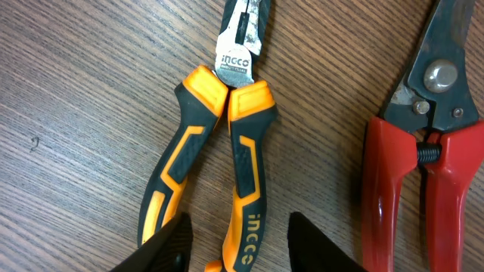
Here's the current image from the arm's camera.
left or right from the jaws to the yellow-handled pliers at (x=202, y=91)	left
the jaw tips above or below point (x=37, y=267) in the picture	above
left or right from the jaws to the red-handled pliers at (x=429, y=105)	right
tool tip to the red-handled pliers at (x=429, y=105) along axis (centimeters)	3
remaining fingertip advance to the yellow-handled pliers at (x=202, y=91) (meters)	0.02
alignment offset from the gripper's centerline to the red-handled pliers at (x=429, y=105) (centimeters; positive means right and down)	[8, -4]
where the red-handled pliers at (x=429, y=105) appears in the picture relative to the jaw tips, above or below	above
